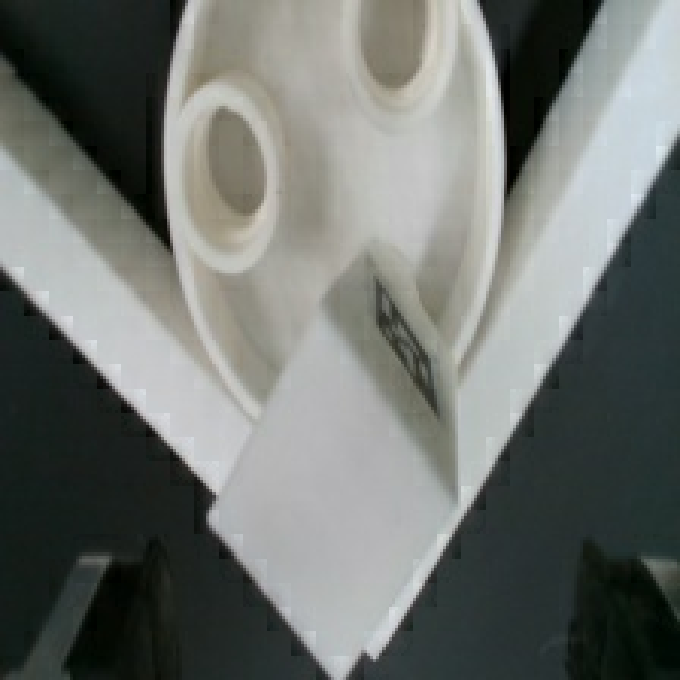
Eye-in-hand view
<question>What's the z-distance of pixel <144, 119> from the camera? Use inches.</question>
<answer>6.6 in</answer>
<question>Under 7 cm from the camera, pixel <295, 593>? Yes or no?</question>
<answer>no</answer>
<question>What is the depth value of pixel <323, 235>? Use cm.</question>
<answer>17.2 cm</answer>
